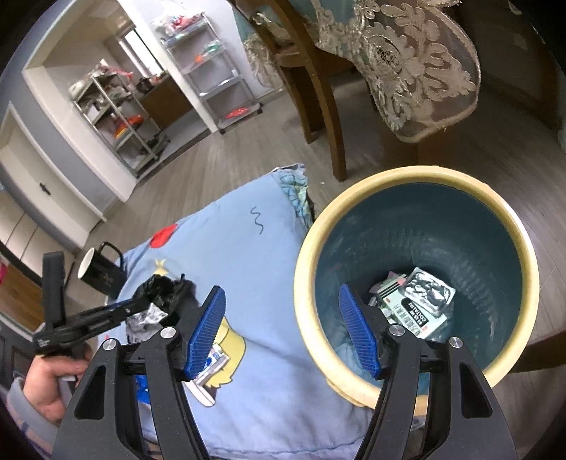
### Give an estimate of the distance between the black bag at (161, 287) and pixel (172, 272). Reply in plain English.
The distance from the black bag at (161, 287) to pixel (172, 272) is 7.7 cm.

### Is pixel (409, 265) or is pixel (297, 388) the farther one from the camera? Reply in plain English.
Comparing pixel (409, 265) with pixel (297, 388), the object at greater depth is pixel (409, 265).

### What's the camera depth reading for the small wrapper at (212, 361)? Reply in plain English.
The depth of the small wrapper at (212, 361) is 21.3 cm.

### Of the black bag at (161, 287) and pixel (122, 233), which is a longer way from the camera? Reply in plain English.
Between pixel (122, 233) and the black bag at (161, 287), the one that lies farther from the camera is pixel (122, 233).

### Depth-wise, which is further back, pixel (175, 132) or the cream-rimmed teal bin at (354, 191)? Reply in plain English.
Of pixel (175, 132) and the cream-rimmed teal bin at (354, 191), the one with the larger depth is pixel (175, 132).

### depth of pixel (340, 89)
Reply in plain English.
Judging by eye, pixel (340, 89) is 111.2 cm from the camera.

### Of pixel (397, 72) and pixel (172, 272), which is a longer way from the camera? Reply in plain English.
Between pixel (397, 72) and pixel (172, 272), the object deeper in the scene is pixel (172, 272).

